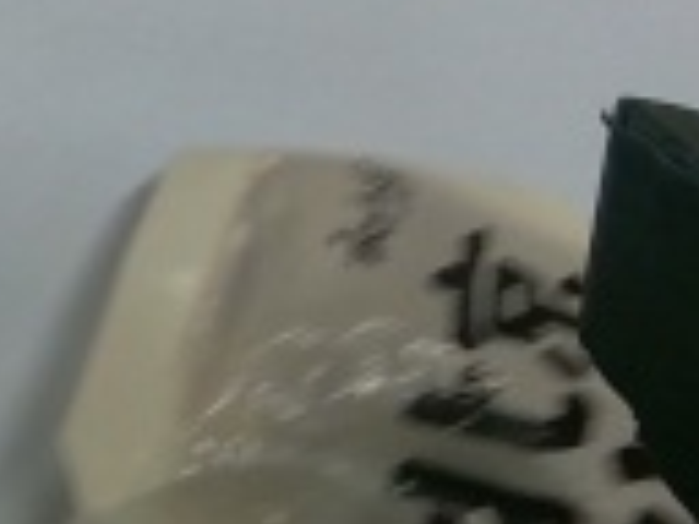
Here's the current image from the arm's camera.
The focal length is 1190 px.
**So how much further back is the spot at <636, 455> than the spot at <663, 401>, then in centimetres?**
3cm

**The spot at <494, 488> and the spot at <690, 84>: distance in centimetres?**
9cm

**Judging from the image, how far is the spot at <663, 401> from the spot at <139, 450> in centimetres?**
5cm

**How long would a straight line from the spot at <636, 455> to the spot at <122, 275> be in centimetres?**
6cm

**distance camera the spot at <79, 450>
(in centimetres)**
12cm

